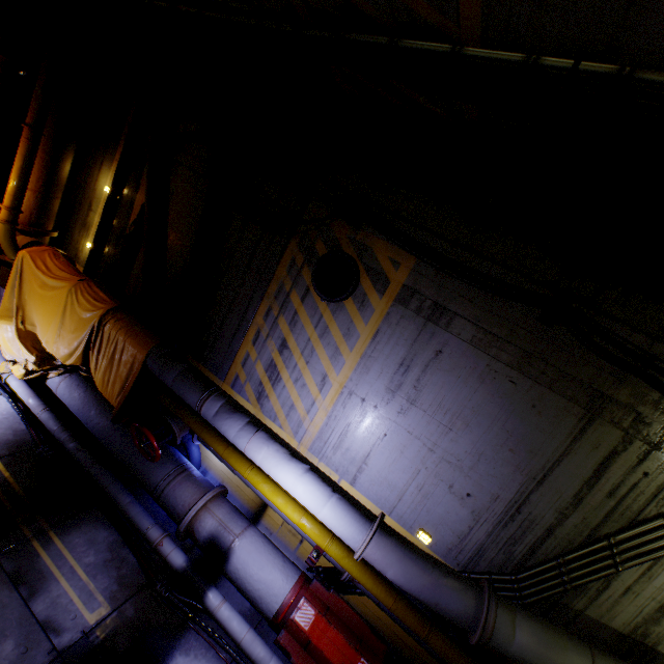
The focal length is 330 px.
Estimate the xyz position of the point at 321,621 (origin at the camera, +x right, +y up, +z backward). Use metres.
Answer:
(-0.15, -3.90, -4.46)

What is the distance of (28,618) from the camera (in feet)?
12.3

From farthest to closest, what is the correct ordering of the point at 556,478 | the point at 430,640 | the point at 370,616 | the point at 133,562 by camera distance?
the point at 370,616
the point at 133,562
the point at 556,478
the point at 430,640

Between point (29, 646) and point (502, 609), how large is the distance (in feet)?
16.8

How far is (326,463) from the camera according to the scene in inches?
221

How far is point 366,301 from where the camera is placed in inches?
206

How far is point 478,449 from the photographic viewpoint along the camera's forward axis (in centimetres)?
467

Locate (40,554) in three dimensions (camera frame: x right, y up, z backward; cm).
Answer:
(-378, -289, -432)

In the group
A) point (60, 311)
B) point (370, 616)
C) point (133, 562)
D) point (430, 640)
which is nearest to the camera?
point (430, 640)

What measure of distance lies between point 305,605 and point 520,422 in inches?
151

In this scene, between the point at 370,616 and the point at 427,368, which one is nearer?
the point at 427,368

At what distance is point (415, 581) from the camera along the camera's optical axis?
3865mm

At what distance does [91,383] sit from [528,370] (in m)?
7.50

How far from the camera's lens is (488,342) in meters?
4.57

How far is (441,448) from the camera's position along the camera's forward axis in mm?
4867

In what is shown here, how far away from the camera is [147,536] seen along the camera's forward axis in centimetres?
491

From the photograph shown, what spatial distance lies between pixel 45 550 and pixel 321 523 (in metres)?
3.64

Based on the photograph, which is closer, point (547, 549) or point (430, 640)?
point (430, 640)

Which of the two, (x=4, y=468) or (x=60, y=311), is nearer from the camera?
(x=4, y=468)

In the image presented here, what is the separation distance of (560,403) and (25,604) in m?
6.88

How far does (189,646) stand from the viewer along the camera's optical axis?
13.8ft

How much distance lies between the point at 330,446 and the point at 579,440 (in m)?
3.48

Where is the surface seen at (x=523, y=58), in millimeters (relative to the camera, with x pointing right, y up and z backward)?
(1410, 2014, -2445)
